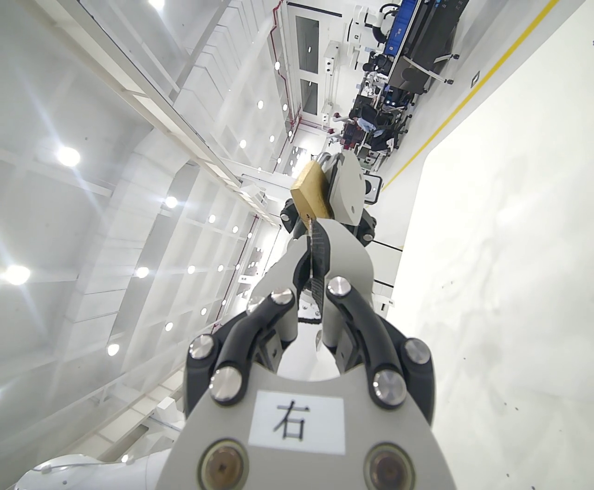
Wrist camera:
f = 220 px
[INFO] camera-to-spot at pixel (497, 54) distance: 156.4 centimeters
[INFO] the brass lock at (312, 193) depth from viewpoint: 14.0 centimeters
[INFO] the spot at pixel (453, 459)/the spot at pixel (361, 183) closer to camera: The spot at pixel (361, 183)
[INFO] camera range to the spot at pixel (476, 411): 22.0 centimeters
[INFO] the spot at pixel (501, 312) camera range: 23.1 centimeters
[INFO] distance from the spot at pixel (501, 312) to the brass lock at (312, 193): 25.9 centimeters
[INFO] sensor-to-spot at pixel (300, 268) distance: 10.6 centimeters
